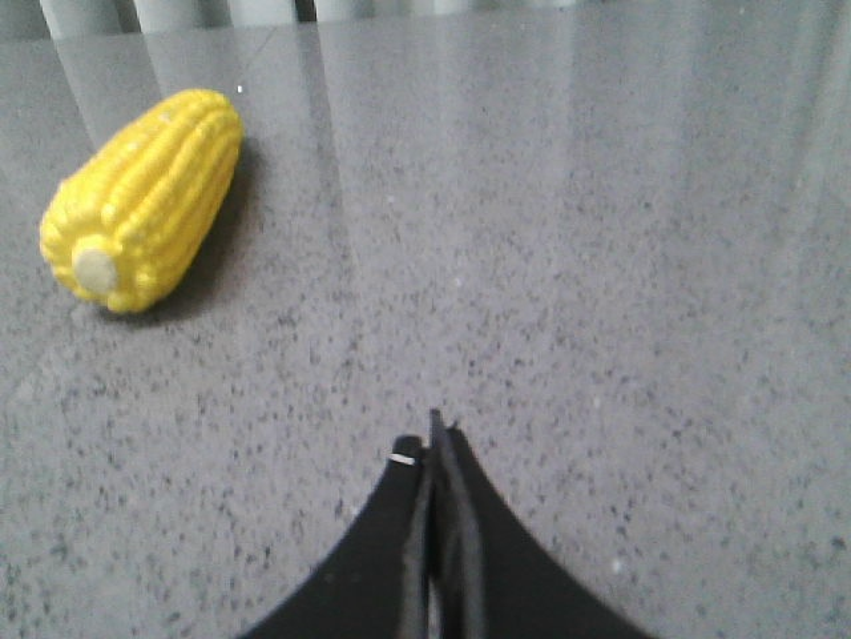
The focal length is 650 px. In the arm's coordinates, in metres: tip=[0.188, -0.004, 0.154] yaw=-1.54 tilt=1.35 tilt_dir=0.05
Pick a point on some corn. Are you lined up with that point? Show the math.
Corn: pixel (125, 225)
Spot straight below the gripper: (459, 633)
Gap right in the image: about -0.102 m
Gap up in the image: about 0.118 m
Image right, in the arm's axes = (cos(yaw), sin(yaw)) = (cos(-1.54), sin(-1.54)) = (0.031, -1.000)
Image up, in the arm's axes = (-sin(yaw), cos(yaw)) = (1.000, 0.031)
Move = gap right * image right + gap up * image up = -0.102 * (0.031, -1.000) + 0.118 * (1.000, 0.031) = (0.115, 0.106) m
New position = tip + move = (0.188, -0.004) + (0.115, 0.106) = (0.303, 0.102) m
Distance to move = sqrt(0.115^2 + 0.106^2) = 0.156 m
Lined up (within 0.02 m)? 0.156 >= 0.02, so no
